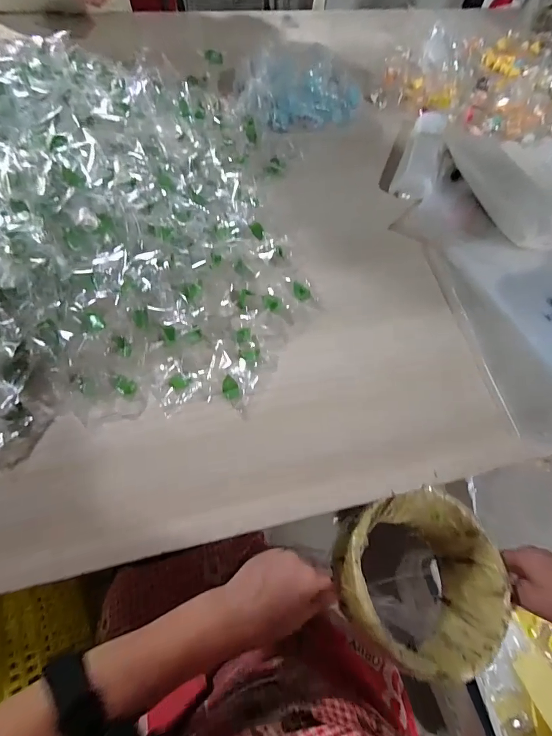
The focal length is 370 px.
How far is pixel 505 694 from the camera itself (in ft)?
2.591

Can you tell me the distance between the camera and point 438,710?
850 mm

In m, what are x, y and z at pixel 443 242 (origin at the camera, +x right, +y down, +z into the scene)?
(0.259, -0.195, 0.566)

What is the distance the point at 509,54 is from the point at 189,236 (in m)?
0.893

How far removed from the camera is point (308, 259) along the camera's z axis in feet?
1.779

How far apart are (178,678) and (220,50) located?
105.6 cm

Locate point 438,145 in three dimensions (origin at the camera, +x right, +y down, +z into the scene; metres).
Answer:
(0.287, -0.393, 0.645)

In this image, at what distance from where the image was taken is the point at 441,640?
401 mm

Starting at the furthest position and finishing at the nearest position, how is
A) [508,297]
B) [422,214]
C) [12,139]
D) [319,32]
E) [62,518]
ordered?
[319,32]
[422,214]
[508,297]
[12,139]
[62,518]

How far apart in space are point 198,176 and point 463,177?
44.3 cm

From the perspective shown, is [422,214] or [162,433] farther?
[422,214]

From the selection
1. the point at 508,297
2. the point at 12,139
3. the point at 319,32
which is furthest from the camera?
the point at 319,32

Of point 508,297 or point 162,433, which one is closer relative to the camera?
point 162,433

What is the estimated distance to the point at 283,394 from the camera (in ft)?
1.603

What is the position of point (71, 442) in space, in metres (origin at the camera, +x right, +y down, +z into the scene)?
(-0.223, 0.081, 0.400)

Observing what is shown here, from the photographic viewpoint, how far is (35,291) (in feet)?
1.450

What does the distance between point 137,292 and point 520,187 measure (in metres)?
0.564

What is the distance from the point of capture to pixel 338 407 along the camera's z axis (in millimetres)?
483

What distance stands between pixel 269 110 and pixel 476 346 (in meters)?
0.545

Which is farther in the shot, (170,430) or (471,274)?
(471,274)

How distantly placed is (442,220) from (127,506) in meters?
0.604

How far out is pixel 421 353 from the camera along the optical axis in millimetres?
486

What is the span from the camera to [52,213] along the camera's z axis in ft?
1.444
